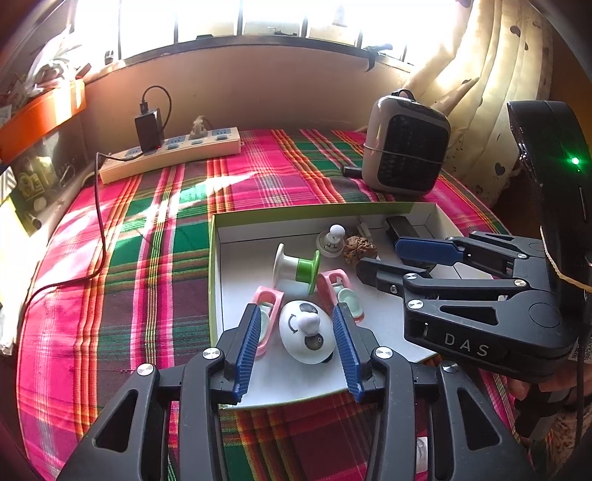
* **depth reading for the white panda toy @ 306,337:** 5.1 inches
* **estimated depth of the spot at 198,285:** 6.7 inches
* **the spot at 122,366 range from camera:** 4.6 inches
